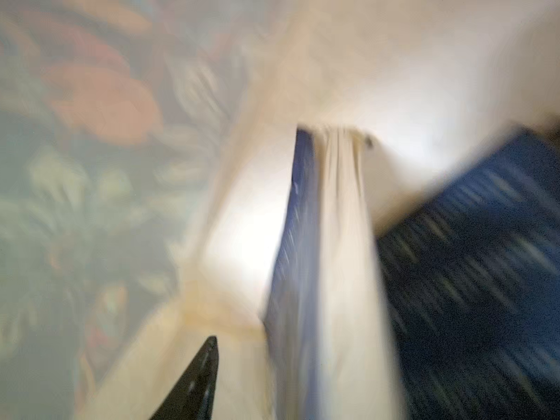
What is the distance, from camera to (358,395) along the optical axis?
0.063 m

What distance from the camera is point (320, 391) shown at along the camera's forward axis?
0.080 metres

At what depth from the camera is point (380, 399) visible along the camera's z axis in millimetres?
73

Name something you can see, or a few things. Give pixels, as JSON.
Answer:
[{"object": "upright blue book", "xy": [296, 255]}]

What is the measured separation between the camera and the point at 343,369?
0.072 metres

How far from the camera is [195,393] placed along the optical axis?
0.212 feet

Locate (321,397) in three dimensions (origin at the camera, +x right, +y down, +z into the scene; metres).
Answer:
(0.014, 0.059, 0.079)

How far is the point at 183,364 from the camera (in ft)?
0.611

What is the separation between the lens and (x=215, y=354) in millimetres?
87

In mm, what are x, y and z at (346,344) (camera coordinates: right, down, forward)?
(23, 44, 83)

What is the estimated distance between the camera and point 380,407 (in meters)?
0.070
